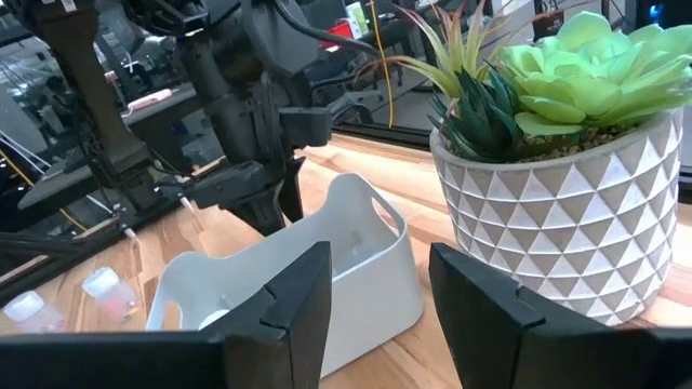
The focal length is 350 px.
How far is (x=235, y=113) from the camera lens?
31.1 centimetres

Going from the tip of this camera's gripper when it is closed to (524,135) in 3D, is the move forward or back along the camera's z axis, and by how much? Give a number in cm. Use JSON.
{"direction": "forward", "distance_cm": 6.5}

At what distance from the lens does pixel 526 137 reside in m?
0.17

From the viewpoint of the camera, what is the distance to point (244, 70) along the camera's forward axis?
29.0 cm

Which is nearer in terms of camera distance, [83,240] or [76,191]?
[83,240]

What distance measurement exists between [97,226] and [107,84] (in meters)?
0.37

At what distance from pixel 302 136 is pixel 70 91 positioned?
408 mm

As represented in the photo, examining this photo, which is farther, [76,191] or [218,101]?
[76,191]

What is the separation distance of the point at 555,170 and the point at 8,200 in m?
4.16

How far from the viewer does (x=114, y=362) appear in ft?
0.12

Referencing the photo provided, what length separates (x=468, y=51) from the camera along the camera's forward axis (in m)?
0.21

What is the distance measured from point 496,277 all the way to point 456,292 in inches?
0.40

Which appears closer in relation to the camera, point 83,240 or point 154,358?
point 154,358

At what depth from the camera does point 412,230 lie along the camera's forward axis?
1.203ft

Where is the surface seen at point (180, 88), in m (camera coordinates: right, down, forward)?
(-0.624, -0.391, 1.262)

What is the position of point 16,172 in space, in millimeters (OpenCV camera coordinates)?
(-2881, -204, 2985)

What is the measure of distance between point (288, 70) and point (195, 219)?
1.396 feet

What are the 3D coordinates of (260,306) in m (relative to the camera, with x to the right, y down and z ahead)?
(-0.018, 0.021, 0.067)

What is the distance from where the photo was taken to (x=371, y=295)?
236mm

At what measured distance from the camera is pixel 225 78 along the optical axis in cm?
29.9

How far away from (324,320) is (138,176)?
0.68m

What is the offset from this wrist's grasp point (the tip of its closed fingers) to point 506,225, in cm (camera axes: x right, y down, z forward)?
(7.4, -0.3, 8.4)

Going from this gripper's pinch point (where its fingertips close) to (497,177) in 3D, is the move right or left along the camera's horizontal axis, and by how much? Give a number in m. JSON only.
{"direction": "right", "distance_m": 0.063}

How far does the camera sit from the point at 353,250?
36.3 centimetres

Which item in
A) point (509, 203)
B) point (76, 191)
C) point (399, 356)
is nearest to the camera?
point (509, 203)

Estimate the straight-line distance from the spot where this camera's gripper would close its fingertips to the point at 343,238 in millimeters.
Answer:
253

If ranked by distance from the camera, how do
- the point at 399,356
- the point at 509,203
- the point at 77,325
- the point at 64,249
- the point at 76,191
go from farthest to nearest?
the point at 76,191 > the point at 64,249 > the point at 77,325 > the point at 399,356 > the point at 509,203
